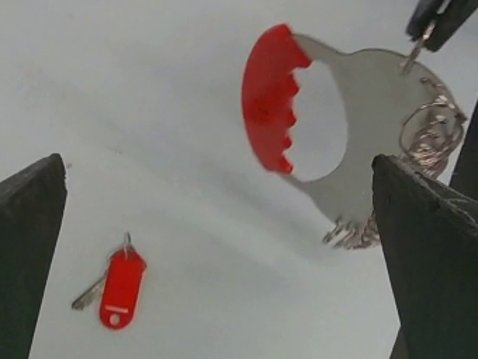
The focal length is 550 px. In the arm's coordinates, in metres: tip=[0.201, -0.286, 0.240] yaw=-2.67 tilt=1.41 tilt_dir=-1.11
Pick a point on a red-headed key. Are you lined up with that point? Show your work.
Red-headed key: at (125, 271)
Spot straight below the gripper: (215, 316)
Offset right in the image ≈ -0.057 m
Offset up in the image ≈ 0.026 m
Image right, in the arm's axes = (cos(yaw), sin(yaw)) = (cos(-2.67), sin(-2.67)) = (-0.891, -0.454)
Image up, in the arm's axes = (-sin(yaw), cos(yaw)) = (0.454, -0.891)
Move = offset right * image right + offset up * image up = -0.057 * (-0.891, -0.454) + 0.026 * (0.454, -0.891) = (0.063, 0.003) m
New position = tip + move = (0.201, -0.286) + (0.063, 0.003) = (0.264, -0.283) m
Length of the move = sqrt(0.063^2 + 0.003^2) = 0.063 m
Lined up (within 0.02 m)? 0.063 >= 0.02, so no
